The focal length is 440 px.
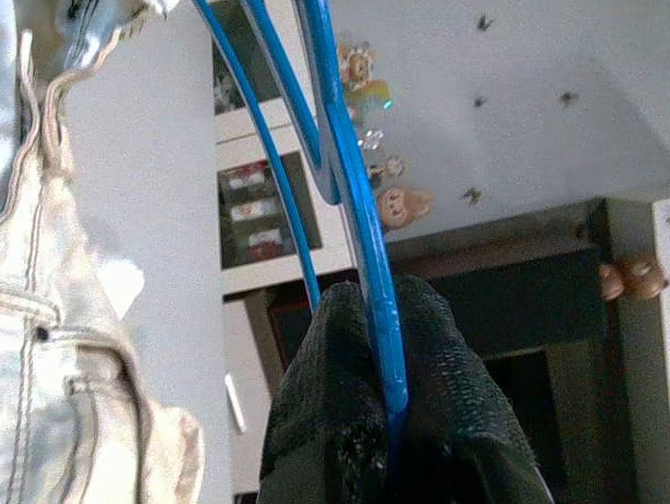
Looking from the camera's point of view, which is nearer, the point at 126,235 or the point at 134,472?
the point at 134,472

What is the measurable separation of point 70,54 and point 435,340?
0.308 meters

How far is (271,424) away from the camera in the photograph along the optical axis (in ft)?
0.214

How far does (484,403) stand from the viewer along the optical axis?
0.058 metres

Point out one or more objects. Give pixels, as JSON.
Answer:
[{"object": "blue hanger", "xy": [361, 243]}]

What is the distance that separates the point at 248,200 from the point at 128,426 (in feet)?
2.884

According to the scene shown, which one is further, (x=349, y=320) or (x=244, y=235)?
(x=244, y=235)

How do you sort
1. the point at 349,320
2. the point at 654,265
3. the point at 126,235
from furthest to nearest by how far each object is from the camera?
1. the point at 654,265
2. the point at 126,235
3. the point at 349,320

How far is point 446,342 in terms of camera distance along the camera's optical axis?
68 millimetres

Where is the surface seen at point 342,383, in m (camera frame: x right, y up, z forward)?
(0.001, -0.018, 0.061)

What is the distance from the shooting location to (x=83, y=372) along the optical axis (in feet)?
0.760

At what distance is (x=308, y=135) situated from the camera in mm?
83

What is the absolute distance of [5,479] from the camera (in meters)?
0.182

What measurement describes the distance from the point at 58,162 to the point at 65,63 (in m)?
0.062

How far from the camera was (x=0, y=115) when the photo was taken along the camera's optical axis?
0.240m

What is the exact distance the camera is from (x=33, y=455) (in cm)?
19.4

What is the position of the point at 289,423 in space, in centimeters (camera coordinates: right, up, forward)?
(-0.6, -2.4, 6.2)

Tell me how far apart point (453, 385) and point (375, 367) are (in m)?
0.011
